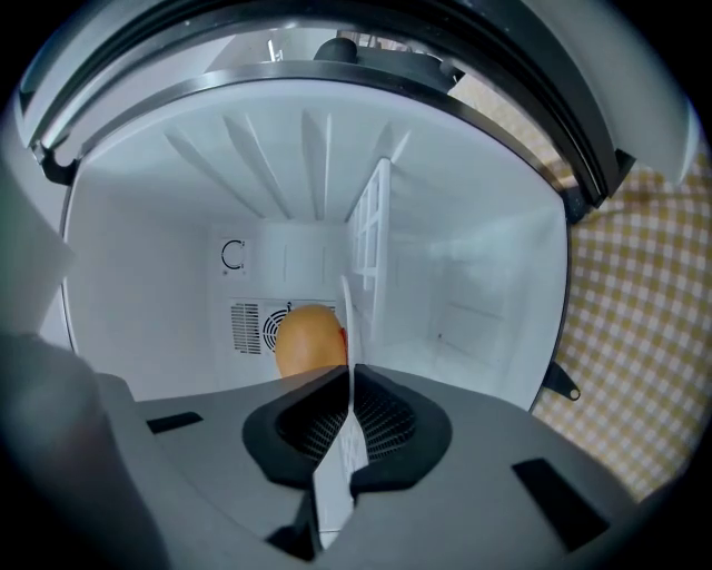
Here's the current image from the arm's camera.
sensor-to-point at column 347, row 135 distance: 2.9 in
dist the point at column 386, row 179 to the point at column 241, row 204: 6.4 in
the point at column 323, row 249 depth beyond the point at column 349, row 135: 7.1 in
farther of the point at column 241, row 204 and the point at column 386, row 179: the point at column 241, row 204
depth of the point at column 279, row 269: 9.6 in
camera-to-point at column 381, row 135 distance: 2.9 in
